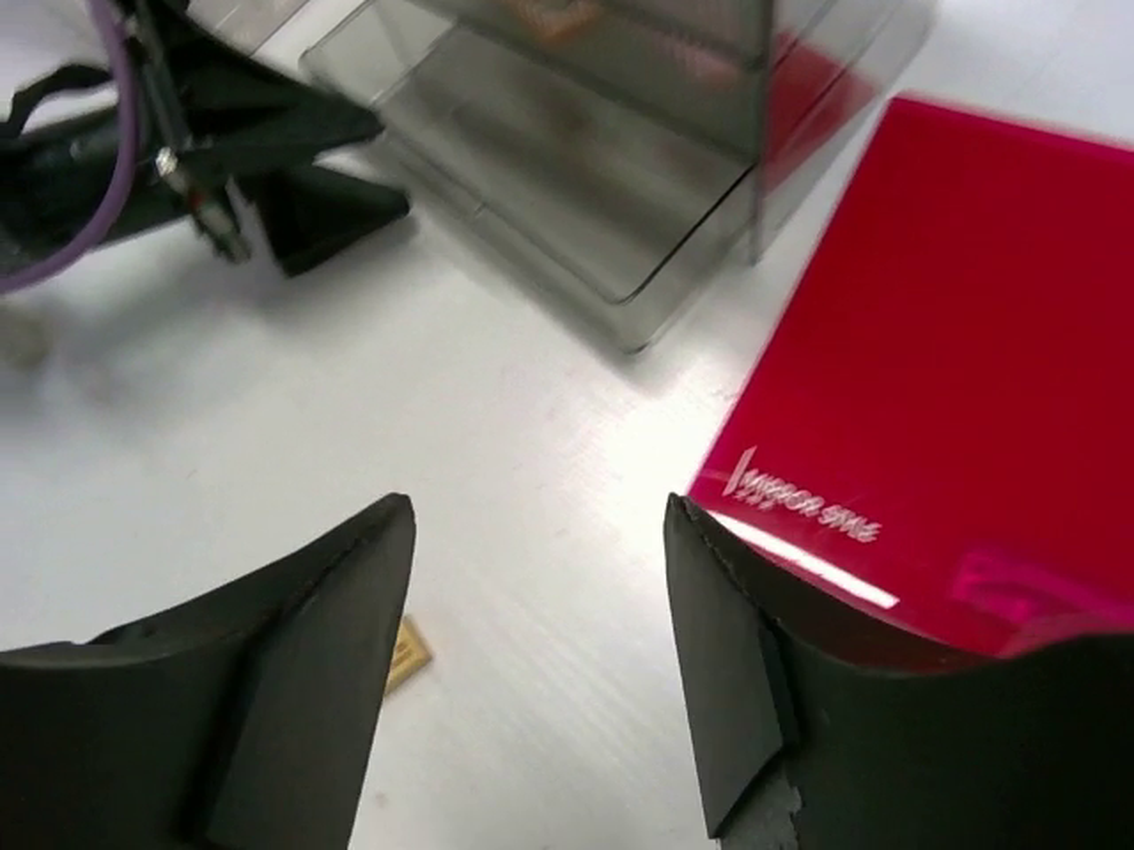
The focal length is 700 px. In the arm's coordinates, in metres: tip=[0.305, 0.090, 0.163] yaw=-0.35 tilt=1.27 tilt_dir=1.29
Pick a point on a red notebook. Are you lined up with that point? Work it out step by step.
Red notebook: pixel (924, 450)
Where the gripper would land if lowered vertically: (627, 608)
Offset right in the image: about 0.122 m
Offset up in the image: about 0.057 m
Image right, in the arm's axes = (cos(yaw), sin(yaw)) = (cos(-0.35), sin(-0.35)) = (0.939, -0.343)
Image up, in the arm's axes = (-sin(yaw), cos(yaw)) = (0.343, 0.939)
Move = offset right * image right + offset up * image up = 0.122 * (0.939, -0.343) + 0.057 * (0.343, 0.939) = (0.134, 0.012) m
Goal = tip + move = (0.305, 0.090) + (0.134, 0.012) = (0.439, 0.102) m
Distance to move = sqrt(0.134^2 + 0.012^2) = 0.135 m
Lined up (within 0.02 m)? 0.135 >= 0.02, so no
